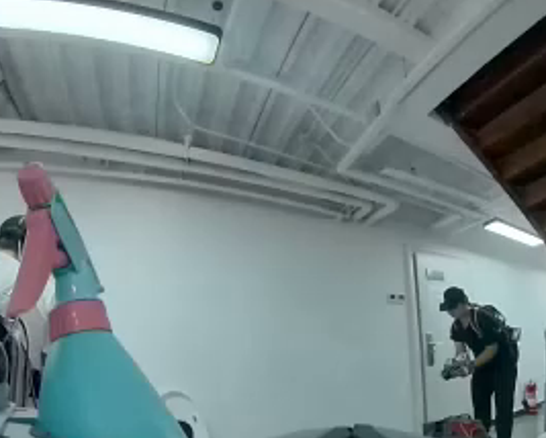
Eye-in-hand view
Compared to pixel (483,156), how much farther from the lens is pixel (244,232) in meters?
0.82 meters
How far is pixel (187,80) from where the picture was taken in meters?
2.05 meters
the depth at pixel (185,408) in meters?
1.85 meters
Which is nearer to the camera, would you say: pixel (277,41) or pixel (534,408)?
Pixel (277,41)
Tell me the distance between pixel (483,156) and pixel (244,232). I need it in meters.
1.89 meters
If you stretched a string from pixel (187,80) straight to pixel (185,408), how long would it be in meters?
2.11 meters
